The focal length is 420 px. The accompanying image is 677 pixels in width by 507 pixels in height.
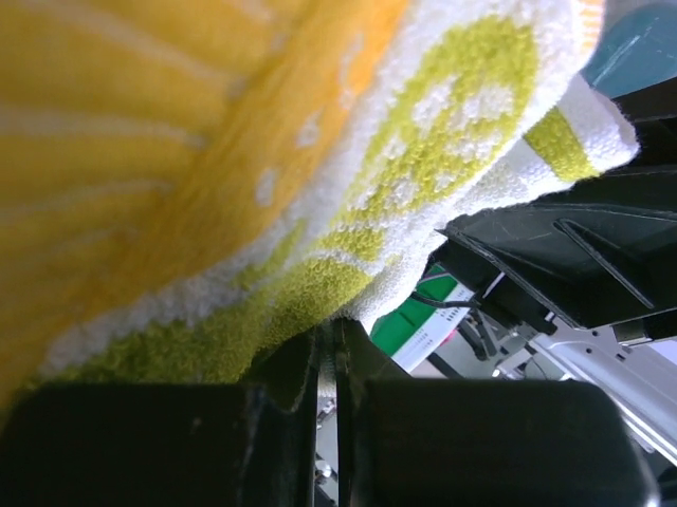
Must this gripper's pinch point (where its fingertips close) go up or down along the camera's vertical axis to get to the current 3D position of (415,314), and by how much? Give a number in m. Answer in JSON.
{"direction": "down", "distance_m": 0.100}

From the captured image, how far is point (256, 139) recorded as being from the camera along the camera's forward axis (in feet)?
0.243

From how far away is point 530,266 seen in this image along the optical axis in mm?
146

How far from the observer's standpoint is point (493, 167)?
110mm

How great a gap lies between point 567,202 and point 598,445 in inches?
3.76

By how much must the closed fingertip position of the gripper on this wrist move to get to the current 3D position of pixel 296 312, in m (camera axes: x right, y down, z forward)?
(-0.007, -0.005, -0.052)

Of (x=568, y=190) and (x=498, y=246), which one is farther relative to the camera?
(x=498, y=246)

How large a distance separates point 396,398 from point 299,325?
7.0 centimetres

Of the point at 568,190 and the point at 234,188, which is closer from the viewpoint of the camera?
the point at 234,188

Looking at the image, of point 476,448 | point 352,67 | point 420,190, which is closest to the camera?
point 476,448

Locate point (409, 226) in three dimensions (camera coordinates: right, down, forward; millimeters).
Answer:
(17, -7, 102)

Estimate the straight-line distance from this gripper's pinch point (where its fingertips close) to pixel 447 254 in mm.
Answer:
357

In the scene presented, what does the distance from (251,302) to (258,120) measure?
37mm

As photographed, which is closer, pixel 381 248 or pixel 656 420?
pixel 381 248

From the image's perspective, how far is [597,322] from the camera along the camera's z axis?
0.149m

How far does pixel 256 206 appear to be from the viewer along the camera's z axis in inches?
3.20

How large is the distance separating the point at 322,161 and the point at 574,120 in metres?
0.070

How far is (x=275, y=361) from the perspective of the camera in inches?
3.46

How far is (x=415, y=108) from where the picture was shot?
0.282ft

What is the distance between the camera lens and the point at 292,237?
8.6cm

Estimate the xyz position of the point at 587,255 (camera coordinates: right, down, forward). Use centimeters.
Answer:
(8.3, 0.0, 13.8)

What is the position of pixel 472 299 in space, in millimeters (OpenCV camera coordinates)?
(153, 50, 479)

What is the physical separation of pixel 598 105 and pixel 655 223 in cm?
4.0

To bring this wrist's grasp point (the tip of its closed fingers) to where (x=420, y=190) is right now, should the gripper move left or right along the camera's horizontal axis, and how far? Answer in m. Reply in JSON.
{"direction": "right", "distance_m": 0.022}

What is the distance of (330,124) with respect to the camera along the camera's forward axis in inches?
3.15

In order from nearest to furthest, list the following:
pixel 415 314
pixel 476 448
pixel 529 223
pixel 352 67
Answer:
pixel 476 448 → pixel 352 67 → pixel 529 223 → pixel 415 314

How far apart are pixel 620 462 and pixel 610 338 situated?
1.483 feet
